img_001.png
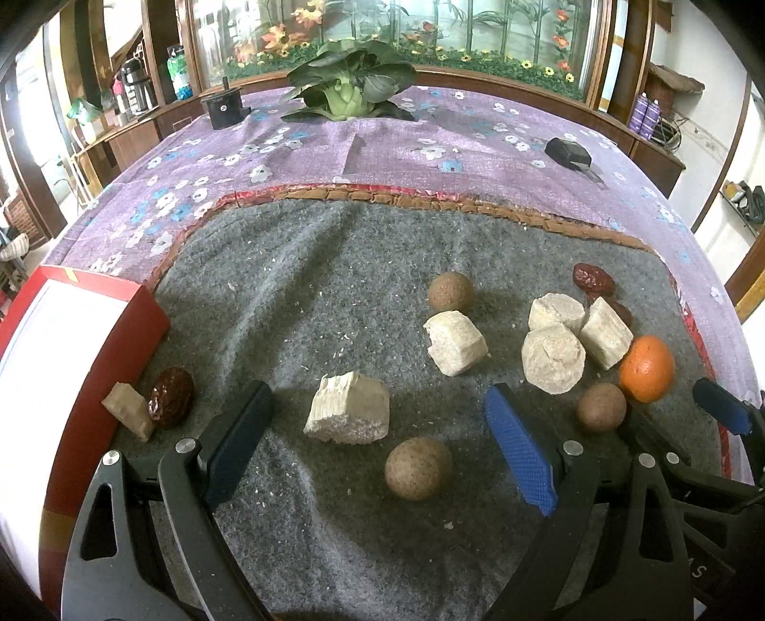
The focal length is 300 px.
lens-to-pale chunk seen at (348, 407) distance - 9 cm
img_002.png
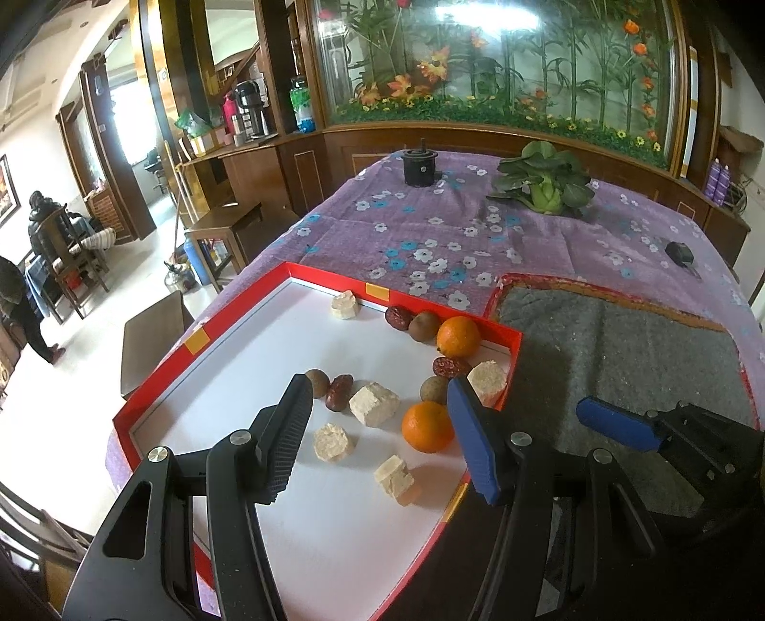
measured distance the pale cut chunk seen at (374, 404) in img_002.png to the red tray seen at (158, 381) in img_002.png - 21 cm
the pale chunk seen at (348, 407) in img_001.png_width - 3 cm
